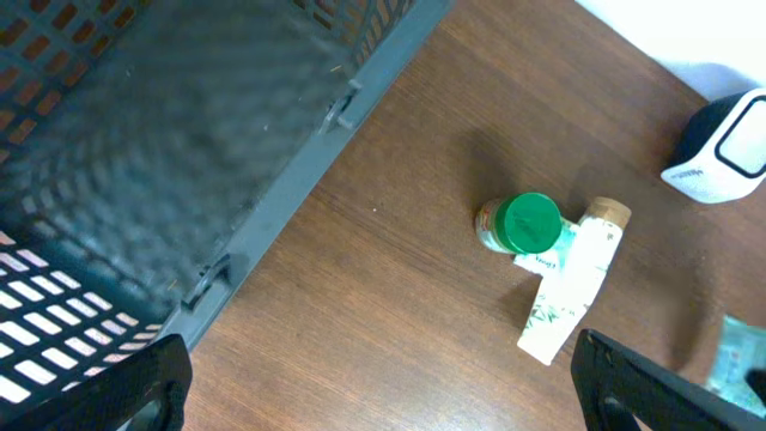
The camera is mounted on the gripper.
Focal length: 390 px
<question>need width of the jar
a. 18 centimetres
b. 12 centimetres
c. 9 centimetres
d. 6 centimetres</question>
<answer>d.</answer>
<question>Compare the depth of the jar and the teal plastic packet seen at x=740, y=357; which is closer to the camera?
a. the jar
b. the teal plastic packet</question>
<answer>a.</answer>
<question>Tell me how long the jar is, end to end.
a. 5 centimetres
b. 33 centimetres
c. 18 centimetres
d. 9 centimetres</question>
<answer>d.</answer>
